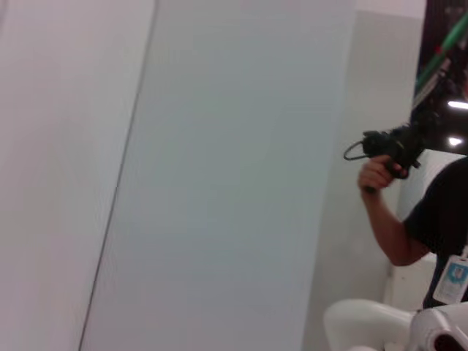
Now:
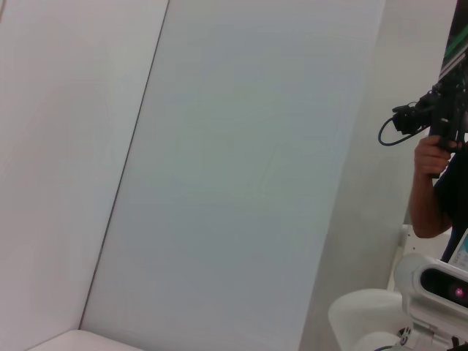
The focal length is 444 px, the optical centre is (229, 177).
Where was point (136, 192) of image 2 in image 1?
[122, 243]
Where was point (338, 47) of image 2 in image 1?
[310, 92]
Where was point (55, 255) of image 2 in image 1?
[42, 314]
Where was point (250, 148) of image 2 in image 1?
[232, 192]
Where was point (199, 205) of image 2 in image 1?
[186, 252]
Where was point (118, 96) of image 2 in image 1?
[100, 152]
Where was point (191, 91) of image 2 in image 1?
[172, 140]
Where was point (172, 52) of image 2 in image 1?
[152, 105]
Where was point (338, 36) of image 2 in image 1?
[309, 83]
